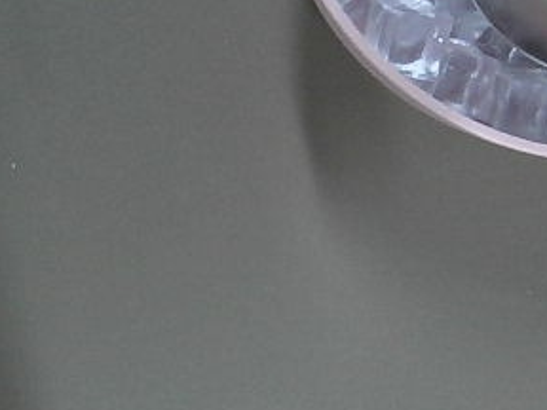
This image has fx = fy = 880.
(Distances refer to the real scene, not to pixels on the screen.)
the point at <532, 27> to the point at <321, 162> straight line: 3.9in
the point at <392, 224> depth: 13.9in
viewer distance to the point at <532, 27>: 11.2in
